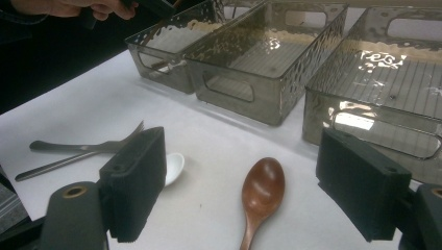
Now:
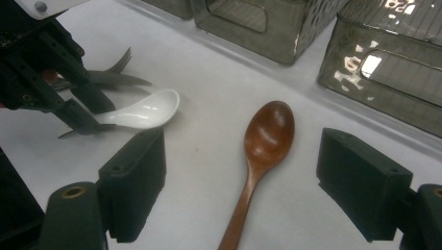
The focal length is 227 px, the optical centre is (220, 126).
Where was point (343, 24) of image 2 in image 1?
[311, 94]
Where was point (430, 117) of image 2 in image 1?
[400, 162]
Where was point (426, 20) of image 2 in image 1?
[388, 81]
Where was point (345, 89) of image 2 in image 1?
hidden
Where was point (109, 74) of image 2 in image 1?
[125, 143]
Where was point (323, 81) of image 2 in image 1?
[308, 137]
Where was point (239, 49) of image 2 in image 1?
[234, 115]
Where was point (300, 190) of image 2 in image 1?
[296, 238]
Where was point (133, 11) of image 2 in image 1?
[146, 90]
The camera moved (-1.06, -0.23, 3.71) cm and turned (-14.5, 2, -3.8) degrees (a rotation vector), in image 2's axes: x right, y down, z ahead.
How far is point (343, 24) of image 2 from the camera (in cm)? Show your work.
In image 1: (311, 94)
Lens distortion: small
Without the rotation = (311, 94) rotated by (14.5, -2, 3.8) degrees = (312, 39)
Shift in x = 312 - 343 = -31 px
Pixels from centre = 312 - 220 = 92 px
Depth = (focal length * move right - pixels from centre * move ahead) / shift = (227 * (-1.06) - 92 * 3.71) / (-31) = (-240.62 - 341.32) / (-31) = -581.94 / (-31) = 18.8 cm
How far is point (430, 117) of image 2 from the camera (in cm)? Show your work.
In image 1: (400, 162)
Lens distortion: small
Without the rotation = (400, 162) rotated by (14.5, -2, 3.8) degrees = (384, 115)
Shift in x = 384 - 430 = -46 px
Pixels from centre = 384 - 220 = 164 px
Depth = (focal length * move right - pixels from centre * move ahead) / shift = (227 * (-1.06) - 164 * 3.71) / (-46) = (-240.62 - 608.44) / (-46) = -849.06 / (-46) = 18.5 cm
